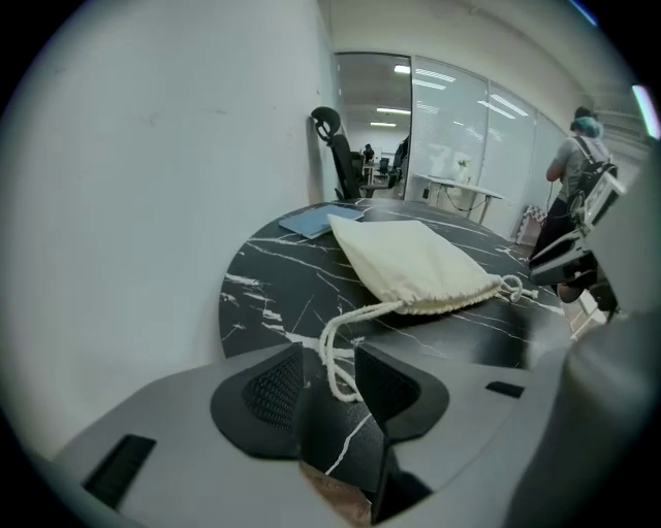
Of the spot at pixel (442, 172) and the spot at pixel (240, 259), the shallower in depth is the spot at pixel (240, 259).
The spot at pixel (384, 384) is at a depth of 65 millimetres.
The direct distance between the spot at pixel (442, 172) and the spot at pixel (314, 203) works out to 1988 millimetres.
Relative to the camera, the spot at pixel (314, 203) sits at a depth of 978 millimetres.
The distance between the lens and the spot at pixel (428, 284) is 169 millimetres.
